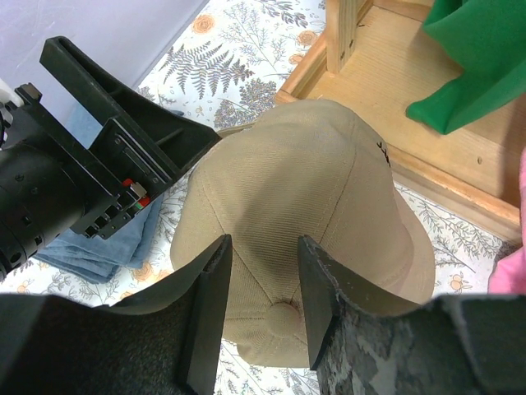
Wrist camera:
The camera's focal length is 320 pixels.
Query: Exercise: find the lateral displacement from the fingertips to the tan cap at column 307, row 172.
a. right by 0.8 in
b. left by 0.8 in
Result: a. right by 0.8 in
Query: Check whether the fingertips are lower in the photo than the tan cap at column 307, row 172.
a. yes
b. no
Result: a. yes
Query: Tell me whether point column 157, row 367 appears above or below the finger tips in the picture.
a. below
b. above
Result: a. below
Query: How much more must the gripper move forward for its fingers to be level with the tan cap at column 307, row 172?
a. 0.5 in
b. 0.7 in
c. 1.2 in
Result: c. 1.2 in
